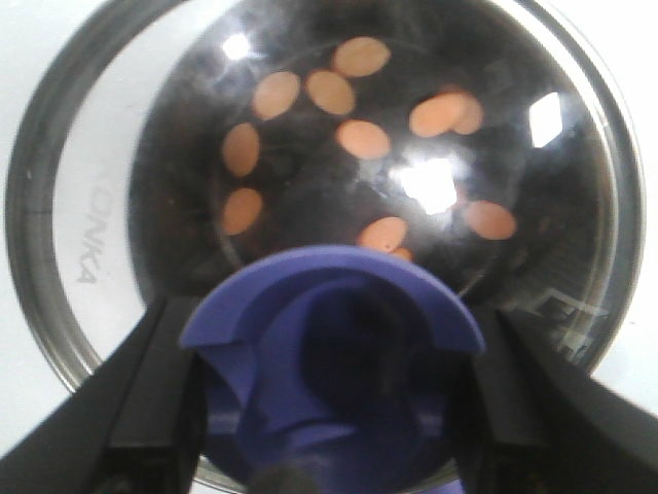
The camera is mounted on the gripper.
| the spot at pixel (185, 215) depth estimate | 0.239 m. |
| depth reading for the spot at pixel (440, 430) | 0.096 m. |
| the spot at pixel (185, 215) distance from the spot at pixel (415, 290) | 0.175 m. |
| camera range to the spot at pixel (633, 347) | 0.272 m. |
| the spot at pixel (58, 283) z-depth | 0.186 m. |
